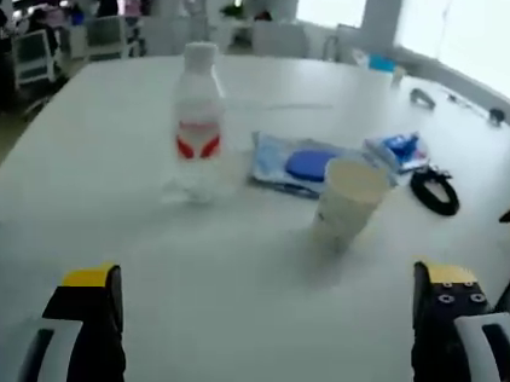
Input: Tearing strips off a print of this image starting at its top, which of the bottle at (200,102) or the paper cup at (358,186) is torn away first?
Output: the bottle
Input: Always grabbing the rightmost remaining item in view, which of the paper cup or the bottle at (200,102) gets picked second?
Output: the bottle
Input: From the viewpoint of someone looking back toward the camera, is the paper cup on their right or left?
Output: left
